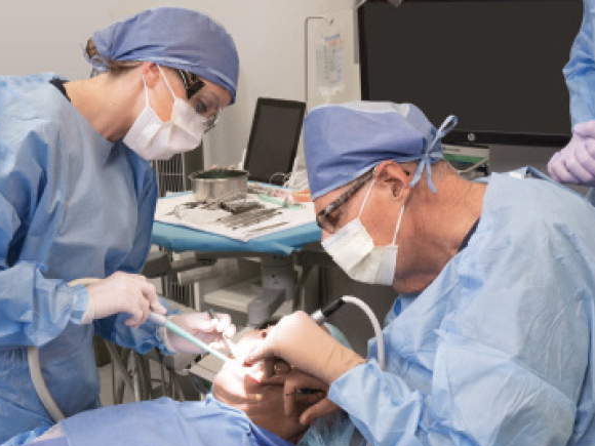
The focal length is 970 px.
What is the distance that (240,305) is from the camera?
3100 millimetres

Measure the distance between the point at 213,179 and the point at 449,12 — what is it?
0.84 metres

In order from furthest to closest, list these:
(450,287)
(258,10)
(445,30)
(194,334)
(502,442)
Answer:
(258,10), (445,30), (194,334), (450,287), (502,442)

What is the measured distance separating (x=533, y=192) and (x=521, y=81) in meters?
1.36

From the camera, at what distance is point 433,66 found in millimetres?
2840

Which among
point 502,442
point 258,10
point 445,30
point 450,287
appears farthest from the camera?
point 258,10

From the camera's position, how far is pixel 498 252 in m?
1.32

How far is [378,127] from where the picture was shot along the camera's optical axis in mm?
1519

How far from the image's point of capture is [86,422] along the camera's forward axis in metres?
1.46

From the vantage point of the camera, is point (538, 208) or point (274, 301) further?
point (274, 301)

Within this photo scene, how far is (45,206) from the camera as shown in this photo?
1.69 m

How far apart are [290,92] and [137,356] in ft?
4.02

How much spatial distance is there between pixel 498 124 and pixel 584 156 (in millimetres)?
933

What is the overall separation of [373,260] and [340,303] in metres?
0.12

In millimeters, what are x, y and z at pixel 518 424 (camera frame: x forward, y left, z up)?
(1218, -279, -255)

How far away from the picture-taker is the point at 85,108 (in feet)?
6.02

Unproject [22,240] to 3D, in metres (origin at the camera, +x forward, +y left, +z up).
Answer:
(1.72, 0.49, -0.03)

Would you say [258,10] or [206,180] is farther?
[258,10]

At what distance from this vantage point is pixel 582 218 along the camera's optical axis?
140 cm

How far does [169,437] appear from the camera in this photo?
1.45m

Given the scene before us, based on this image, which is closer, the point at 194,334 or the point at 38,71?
the point at 194,334

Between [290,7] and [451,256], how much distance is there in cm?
208

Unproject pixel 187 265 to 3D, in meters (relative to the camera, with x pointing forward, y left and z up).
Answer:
(2.85, 0.33, -0.12)
